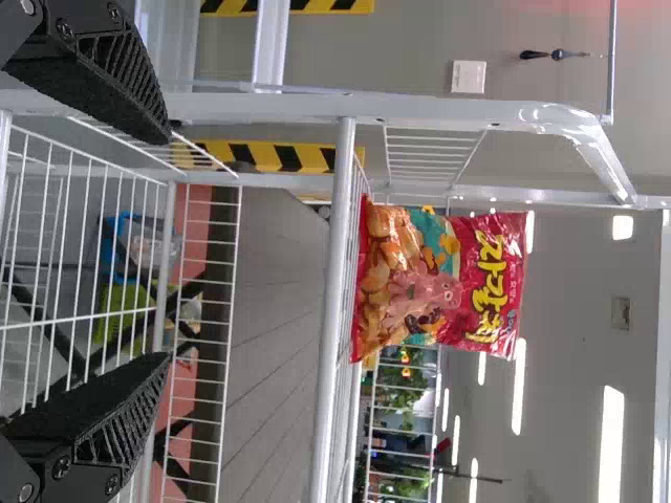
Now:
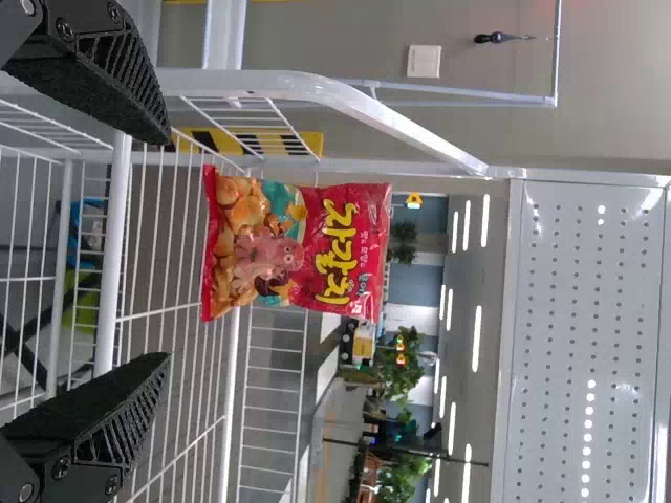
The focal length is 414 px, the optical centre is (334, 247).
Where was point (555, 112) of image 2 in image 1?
hidden
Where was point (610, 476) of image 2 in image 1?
out of view
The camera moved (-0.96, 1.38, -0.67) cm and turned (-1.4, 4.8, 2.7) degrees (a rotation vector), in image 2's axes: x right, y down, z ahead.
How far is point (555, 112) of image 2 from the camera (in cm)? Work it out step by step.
Match in image 1: hidden, so can't triangulate
Depth by eye ≈ 145.7 cm
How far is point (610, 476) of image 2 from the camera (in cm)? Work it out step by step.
Match in image 1: out of view, so can't triangulate
Depth by eye ≈ 48.0 cm
